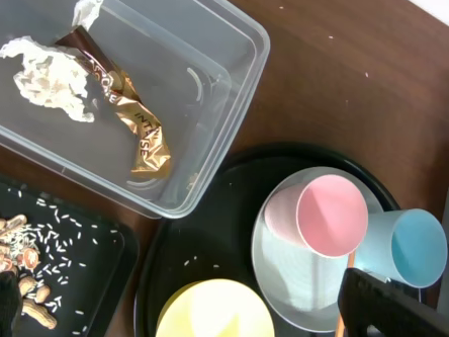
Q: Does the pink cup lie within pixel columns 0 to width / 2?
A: No.
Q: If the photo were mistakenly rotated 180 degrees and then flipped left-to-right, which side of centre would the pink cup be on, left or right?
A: Right.
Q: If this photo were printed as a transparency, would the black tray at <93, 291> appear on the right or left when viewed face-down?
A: Right.
